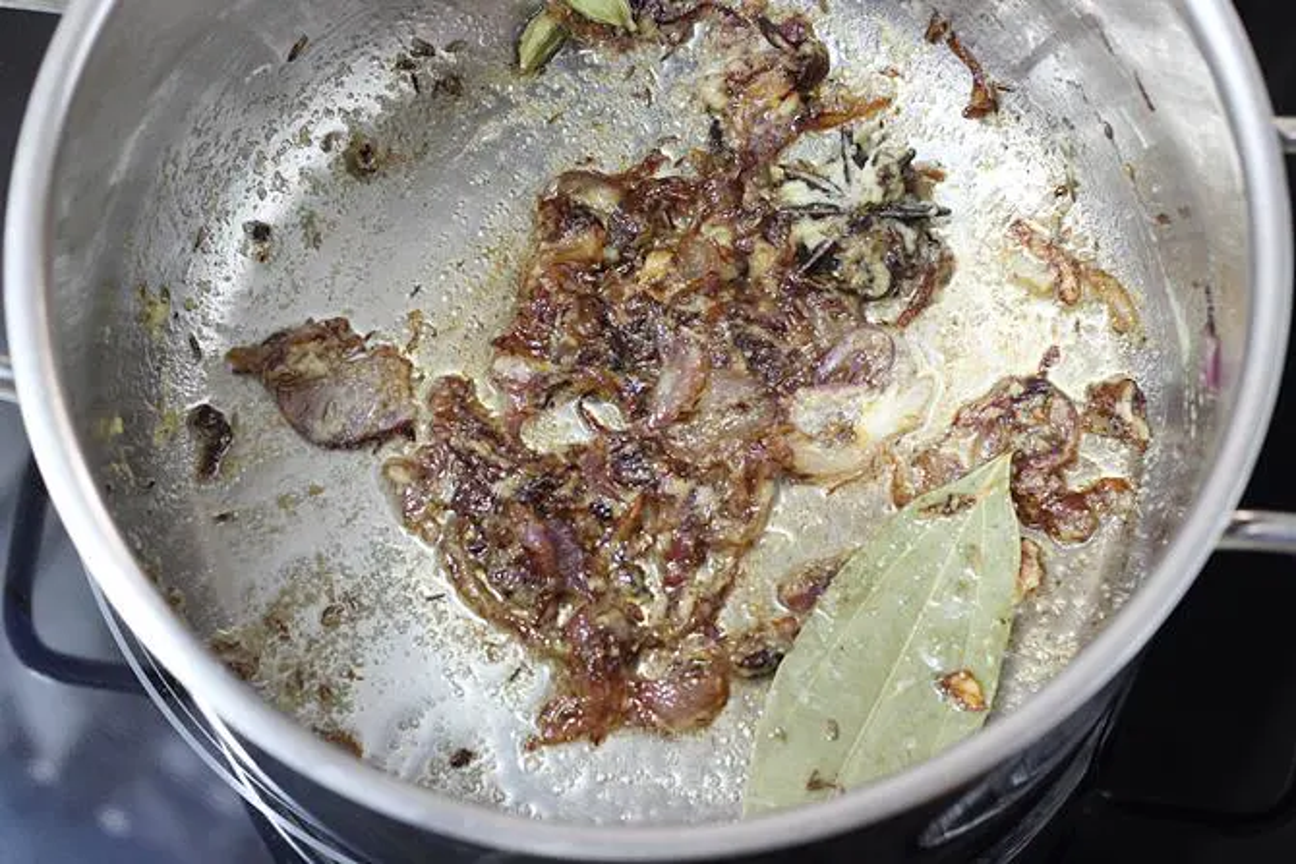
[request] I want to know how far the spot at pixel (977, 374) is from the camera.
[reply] 40.1 cm from the camera.
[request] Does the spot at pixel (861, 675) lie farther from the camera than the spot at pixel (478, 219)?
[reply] No
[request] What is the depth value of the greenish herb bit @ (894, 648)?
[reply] Somewhere near 36.6 cm.
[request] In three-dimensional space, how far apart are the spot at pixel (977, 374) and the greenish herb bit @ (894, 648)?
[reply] It comes to 6.0 cm.
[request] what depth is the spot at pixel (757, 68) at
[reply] Roughly 42.1 cm from the viewpoint.
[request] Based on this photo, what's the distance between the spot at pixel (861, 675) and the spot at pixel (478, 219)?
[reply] Straight line: 11.6 cm.
